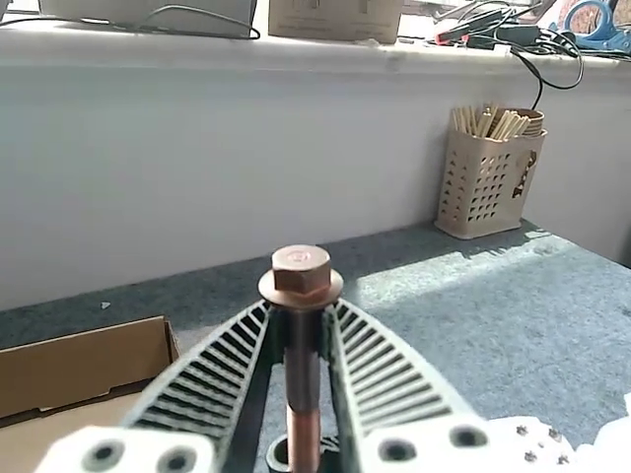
Query: What's the depth of the copper bolt seen at (301,281) in this frame?
[a] 4.4 inches [b] 10.9 inches [c] 17.2 inches [d] 6.9 inches
Result: a
Query: How far is the surface at (214,297) from me, looking through this camera?
[a] 12.3 inches [b] 50.5 inches [c] 19.7 inches [d] 31.6 inches
Result: c
Query: Tell me which of the surface at (264,360) and the surface at (44,77) sits nearer to the lens.
[a] the surface at (264,360) [b] the surface at (44,77)
Result: a
Query: How far does the surface at (390,399) lie from the point of view of this shot?
[a] 1.6 inches [b] 6.6 inches [c] 13.3 inches [d] 3.3 inches
Result: d
Query: Which object, the surface at (502,143) or the surface at (587,74), has more distance to the camera?
[a] the surface at (587,74) [b] the surface at (502,143)
Result: a
Query: How far away from the viewer does the surface at (22,135) sit?
[a] 15.8 inches [b] 8.2 inches
Result: a
